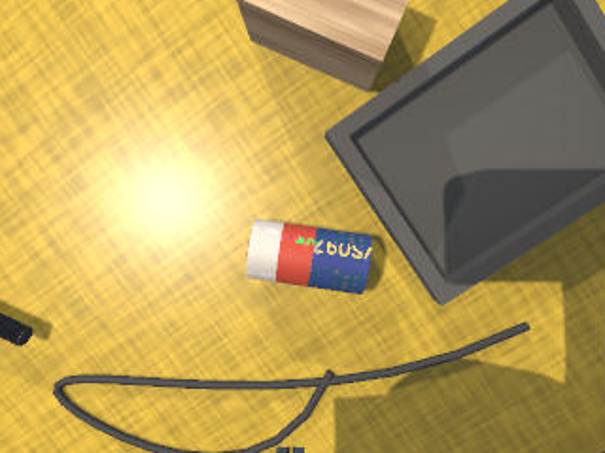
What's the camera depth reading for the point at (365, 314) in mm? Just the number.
204
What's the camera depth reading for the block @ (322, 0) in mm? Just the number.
162
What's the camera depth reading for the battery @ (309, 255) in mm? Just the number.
178
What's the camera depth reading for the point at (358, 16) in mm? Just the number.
161
